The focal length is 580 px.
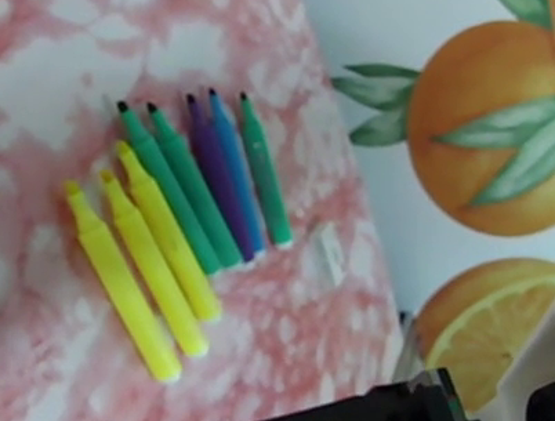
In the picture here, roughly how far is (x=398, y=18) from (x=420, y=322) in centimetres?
41.1

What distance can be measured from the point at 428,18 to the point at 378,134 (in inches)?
6.25

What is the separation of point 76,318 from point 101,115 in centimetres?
11.2

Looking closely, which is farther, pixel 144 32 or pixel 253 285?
pixel 253 285

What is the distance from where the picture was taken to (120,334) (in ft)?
0.966

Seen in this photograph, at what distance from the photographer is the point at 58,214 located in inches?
10.57

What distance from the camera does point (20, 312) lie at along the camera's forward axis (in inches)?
9.37

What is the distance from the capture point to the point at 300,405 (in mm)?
461

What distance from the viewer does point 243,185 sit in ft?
1.330

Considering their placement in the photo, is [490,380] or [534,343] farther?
[490,380]

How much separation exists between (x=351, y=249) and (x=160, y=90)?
319mm

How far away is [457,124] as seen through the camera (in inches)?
26.82

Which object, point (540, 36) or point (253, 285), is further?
point (540, 36)

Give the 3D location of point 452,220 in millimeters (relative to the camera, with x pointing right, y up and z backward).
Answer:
(227, -15, -731)

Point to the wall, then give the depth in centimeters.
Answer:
[486, 15], 61.7 centimeters

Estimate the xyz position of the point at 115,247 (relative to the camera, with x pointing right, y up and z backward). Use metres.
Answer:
(-0.080, -0.019, -0.284)

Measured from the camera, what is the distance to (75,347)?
265mm

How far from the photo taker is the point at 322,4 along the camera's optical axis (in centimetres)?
68.1
